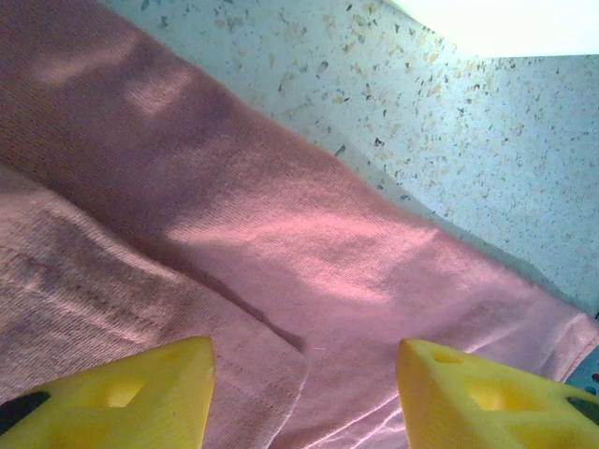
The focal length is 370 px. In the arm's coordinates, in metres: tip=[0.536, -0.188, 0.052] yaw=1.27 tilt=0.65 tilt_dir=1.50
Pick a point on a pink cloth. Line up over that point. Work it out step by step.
Pink cloth: pixel (311, 275)
Where the gripper would land: (242, 301)
Error right in the image ≈ 0.028 m
Error up in the image ≈ 0.001 m
Image right, in the arm's axes = (cos(yaw), sin(yaw)) = (cos(1.27), sin(1.27)) = (0.296, 0.955)
Image up, in the arm's axes = (-sin(yaw), cos(yaw)) = (-0.955, 0.296)
Move = error right × image right + error up × image up = 0.028 × (0.296, 0.955) + 0.001 × (-0.955, 0.296) = (0.007, 0.027) m
Goal = tip + move = (0.536, -0.188) + (0.007, 0.027) = (0.543, -0.161) m
Distance to move = √(0.007² + 0.027²) = 0.028 m
Lined up to begin with (within 0.02 m)? 0.028 ≥ 0.02, so no
